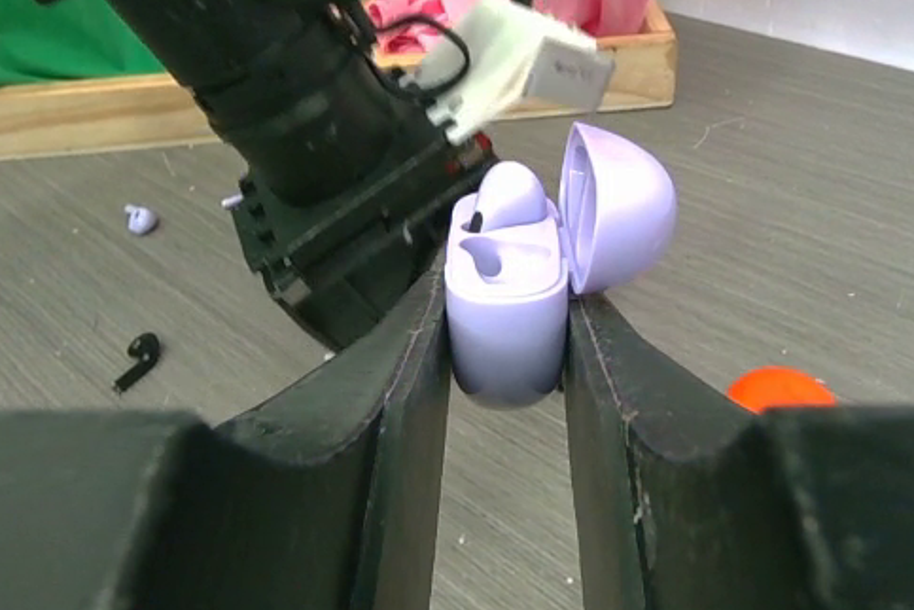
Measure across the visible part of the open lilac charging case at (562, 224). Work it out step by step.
Physical size ≈ 4.7 cm
Edges: (452, 362), (629, 142)
Size in the image = √((629 − 452)² + (362 − 142)²) = 282 px
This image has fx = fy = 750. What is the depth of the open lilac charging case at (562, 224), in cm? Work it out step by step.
Depth = focal length × physical size ÷ size in the image = 750 × 4.7 ÷ 282 = 12.5 cm
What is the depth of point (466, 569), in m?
0.280
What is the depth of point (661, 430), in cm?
7.3
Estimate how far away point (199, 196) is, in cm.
48.4
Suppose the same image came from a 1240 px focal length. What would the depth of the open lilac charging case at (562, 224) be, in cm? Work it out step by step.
Depth = focal length × physical size ÷ size in the image = 1240 × 4.7 ÷ 282 = 20.7 cm
